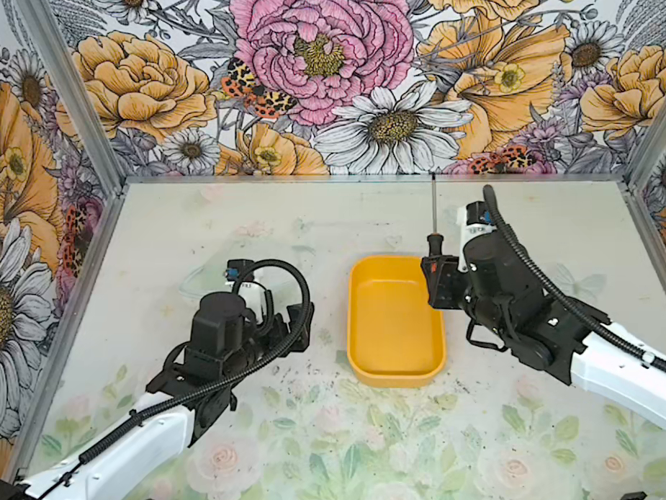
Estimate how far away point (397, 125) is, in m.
1.171
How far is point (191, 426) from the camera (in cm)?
60.1
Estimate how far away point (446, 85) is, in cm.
109.4
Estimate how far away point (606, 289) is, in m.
1.059
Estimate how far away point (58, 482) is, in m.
0.461
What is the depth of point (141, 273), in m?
1.074
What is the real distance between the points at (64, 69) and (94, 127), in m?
0.140
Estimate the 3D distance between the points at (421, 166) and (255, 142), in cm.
37.9
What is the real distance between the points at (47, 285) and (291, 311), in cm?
53.2
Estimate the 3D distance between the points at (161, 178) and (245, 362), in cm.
70.5
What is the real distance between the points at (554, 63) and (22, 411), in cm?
115.2
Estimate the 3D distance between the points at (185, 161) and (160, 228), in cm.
18.6
